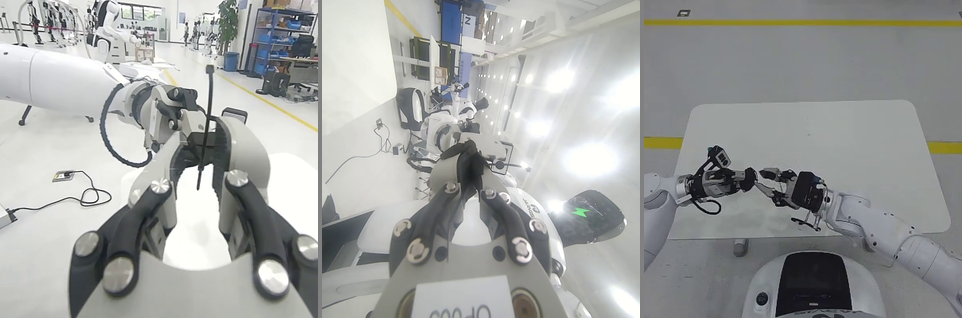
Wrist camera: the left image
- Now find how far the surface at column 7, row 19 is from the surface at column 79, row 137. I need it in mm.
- Estimated: 6600 mm.
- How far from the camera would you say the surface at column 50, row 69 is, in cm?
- Roughly 29.2 cm from the viewpoint.
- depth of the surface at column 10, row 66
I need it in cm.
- Looks like 29.6 cm.
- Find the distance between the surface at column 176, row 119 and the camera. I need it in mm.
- I'd estimate 180 mm.
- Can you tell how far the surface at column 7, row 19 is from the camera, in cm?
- About 627.2 cm.
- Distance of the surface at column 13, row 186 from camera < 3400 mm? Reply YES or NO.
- YES
